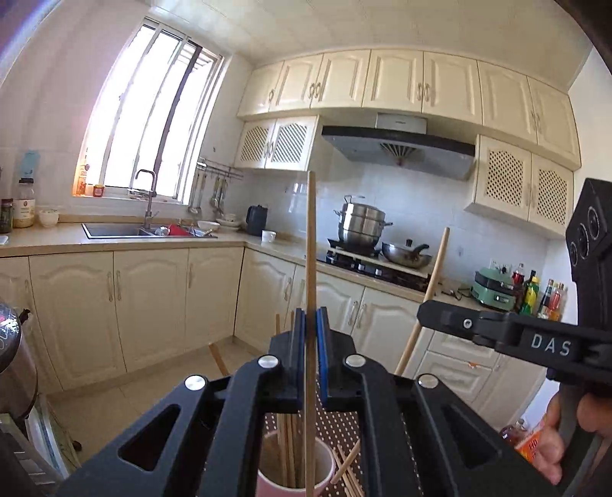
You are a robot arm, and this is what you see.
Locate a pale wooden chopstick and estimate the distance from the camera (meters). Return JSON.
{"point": [311, 237], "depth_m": 0.15}

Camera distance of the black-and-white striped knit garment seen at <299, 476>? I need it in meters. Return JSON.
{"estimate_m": null}

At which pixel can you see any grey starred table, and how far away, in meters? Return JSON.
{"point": null, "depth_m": null}

